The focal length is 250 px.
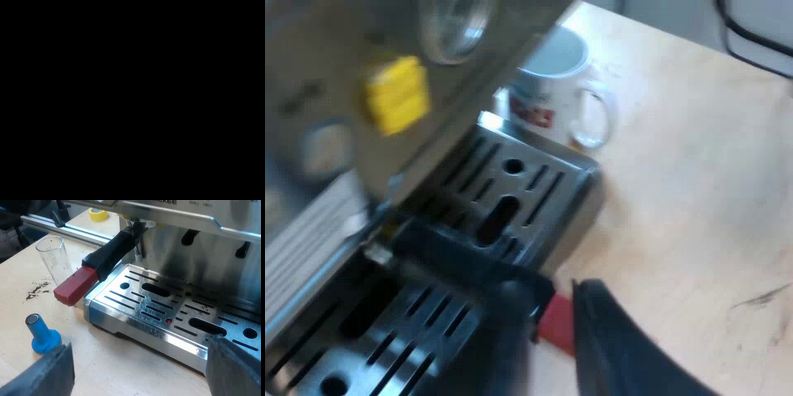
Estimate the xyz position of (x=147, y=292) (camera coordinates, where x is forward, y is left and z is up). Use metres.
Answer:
(0.435, -0.024, 0.018)

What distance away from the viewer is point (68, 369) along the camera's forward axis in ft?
0.333

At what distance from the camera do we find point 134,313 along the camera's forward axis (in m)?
0.403

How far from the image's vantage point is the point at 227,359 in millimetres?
90

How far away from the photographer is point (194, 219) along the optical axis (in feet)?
0.768

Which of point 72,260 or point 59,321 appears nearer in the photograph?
point 59,321

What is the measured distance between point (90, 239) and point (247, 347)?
0.470 meters

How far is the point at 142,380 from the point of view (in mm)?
378

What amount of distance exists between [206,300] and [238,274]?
62mm

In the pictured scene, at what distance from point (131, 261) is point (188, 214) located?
10.52 inches

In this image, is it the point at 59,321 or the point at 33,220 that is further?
the point at 33,220

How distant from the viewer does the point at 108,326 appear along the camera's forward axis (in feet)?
1.417

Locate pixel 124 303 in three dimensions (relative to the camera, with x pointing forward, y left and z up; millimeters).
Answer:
(422, 17, -2)

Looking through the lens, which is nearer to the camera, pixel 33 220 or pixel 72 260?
pixel 72 260

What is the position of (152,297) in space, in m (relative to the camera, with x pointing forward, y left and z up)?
(0.424, -0.032, 0.009)

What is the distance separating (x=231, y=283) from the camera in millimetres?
389

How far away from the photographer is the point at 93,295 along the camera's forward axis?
44.6cm

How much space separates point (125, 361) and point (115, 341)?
4.6 cm

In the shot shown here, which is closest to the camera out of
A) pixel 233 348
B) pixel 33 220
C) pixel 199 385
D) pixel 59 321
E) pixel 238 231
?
pixel 233 348

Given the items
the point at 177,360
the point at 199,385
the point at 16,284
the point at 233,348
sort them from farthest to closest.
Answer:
the point at 16,284, the point at 177,360, the point at 199,385, the point at 233,348

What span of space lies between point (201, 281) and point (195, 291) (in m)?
0.019

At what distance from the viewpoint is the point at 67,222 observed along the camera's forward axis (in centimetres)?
77.0

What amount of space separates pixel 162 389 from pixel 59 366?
300mm
